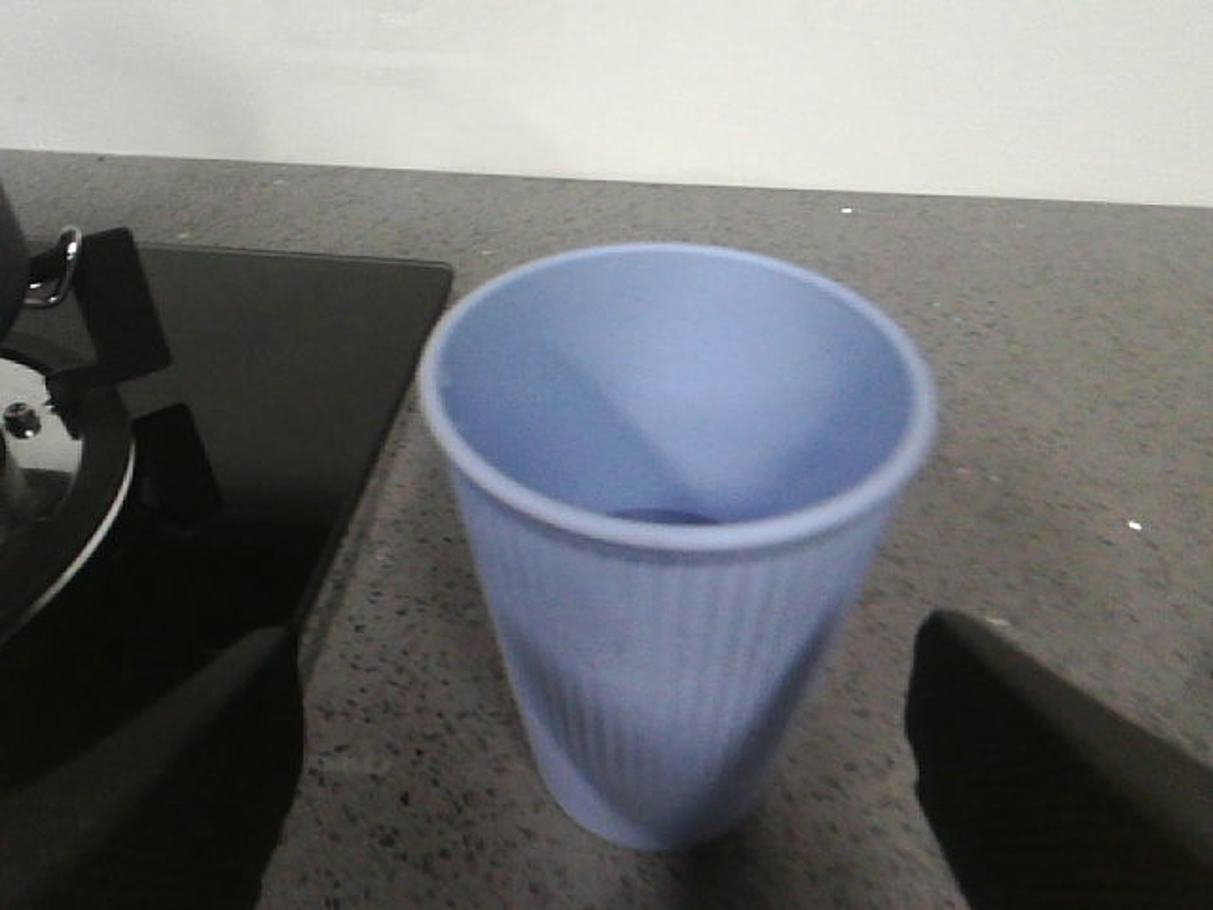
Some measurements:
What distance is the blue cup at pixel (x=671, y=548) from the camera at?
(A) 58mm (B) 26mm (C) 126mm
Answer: (C) 126mm
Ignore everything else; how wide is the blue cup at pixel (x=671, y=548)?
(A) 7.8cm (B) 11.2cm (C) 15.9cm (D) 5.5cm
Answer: (A) 7.8cm
